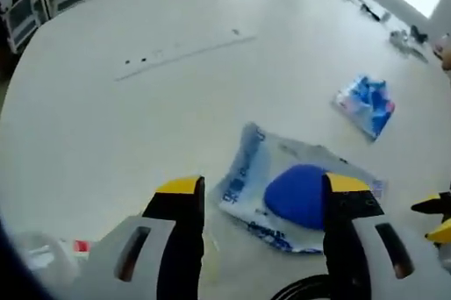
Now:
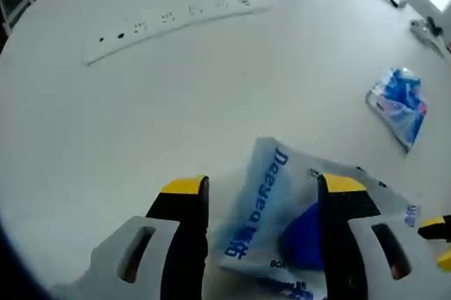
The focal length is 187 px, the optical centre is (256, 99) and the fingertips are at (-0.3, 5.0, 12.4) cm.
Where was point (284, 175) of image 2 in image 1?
[263, 149]
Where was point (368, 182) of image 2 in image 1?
[330, 157]
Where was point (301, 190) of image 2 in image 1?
[276, 159]
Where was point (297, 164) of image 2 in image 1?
[272, 141]
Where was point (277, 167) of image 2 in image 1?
[258, 142]
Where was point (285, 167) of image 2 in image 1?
[264, 143]
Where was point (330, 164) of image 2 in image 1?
[297, 142]
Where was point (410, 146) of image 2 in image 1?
[374, 135]
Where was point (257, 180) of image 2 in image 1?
[244, 150]
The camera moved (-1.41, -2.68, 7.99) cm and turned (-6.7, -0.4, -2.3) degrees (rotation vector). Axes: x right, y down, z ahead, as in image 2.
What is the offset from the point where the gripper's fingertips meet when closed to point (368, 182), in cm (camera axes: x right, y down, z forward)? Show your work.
In image 1: (330, 157)
Lens distortion: too large to triangulate
Estimated depth ≈ 14.3 cm
Right of the camera ≈ 10.8 cm
Down from the camera ≈ 8.0 cm
From the fingertips = (right, down, depth) - fingertips = (10.8, 8.0, 14.3) - (-0.3, 5.0, 12.4) = (11.1, 3.0, 1.9) cm
Would the fingertips close on that exact spot? no
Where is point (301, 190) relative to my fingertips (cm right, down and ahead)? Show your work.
In image 1: (276, 159)
Lens distortion: too large to triangulate
Estimated depth ≈ 13.2 cm
Right of the camera ≈ 3.5 cm
Down from the camera ≈ 7.2 cm
From the fingertips = (right, down, depth) - fingertips = (3.5, 7.2, 13.2) - (-0.3, 5.0, 12.4) = (3.8, 2.2, 0.8) cm
Would the fingertips close on that exact spot? no
